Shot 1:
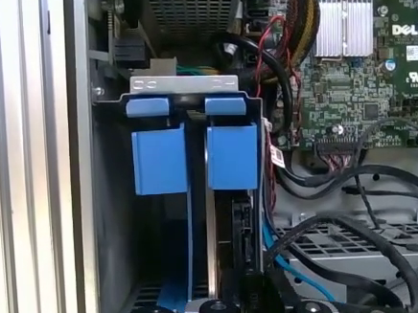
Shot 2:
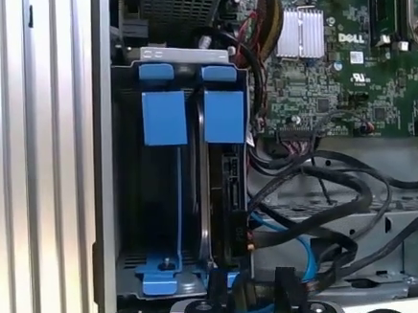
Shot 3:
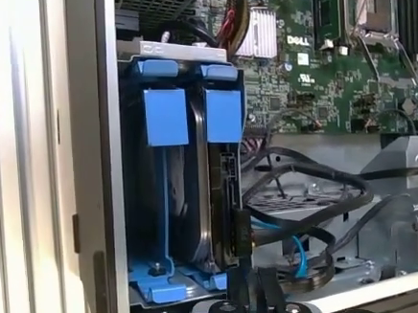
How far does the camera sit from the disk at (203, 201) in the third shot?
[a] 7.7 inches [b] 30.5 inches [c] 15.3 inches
a
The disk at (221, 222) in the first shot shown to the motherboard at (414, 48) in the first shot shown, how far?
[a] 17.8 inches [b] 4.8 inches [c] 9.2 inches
c
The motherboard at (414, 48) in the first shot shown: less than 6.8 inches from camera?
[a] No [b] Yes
a
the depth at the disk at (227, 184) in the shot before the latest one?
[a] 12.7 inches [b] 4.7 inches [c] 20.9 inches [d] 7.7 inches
d
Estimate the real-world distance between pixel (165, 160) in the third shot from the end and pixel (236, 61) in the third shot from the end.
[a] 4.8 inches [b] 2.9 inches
a
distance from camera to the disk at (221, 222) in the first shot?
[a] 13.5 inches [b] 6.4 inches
b
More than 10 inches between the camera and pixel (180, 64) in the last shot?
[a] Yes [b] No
b
